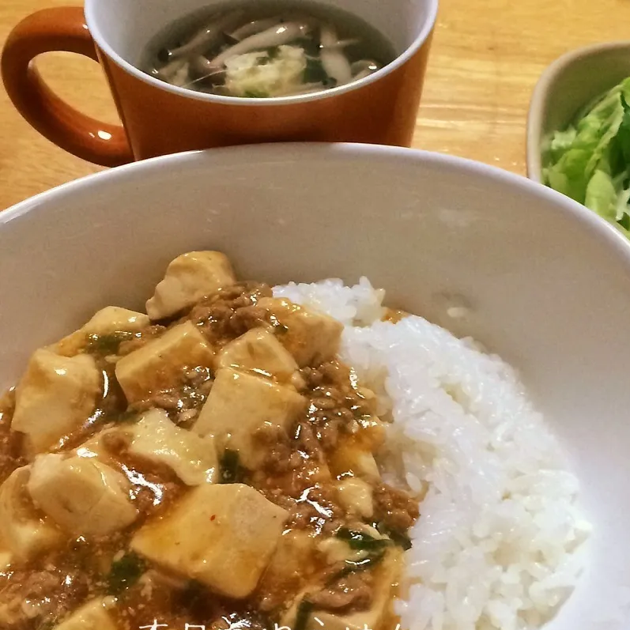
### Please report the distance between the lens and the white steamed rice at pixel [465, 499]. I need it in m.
about 0.270 meters

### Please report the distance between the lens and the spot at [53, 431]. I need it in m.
about 0.266 meters

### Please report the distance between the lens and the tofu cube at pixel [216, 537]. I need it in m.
about 0.241 meters

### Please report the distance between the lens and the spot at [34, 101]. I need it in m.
about 0.292 meters

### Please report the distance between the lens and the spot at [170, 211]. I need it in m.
about 0.280 meters

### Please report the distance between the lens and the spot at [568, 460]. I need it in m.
about 0.280 meters

